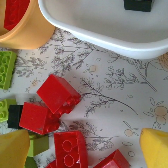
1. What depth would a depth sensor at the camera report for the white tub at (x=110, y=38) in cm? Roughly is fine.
11
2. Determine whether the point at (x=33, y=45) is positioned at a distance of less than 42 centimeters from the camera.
Yes.
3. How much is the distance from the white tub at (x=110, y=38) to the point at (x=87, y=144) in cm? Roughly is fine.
13
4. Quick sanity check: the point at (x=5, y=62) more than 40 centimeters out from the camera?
No.
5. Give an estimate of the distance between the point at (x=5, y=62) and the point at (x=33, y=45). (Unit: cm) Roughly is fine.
7
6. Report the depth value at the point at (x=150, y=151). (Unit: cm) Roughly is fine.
8
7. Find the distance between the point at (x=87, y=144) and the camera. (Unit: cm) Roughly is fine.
17
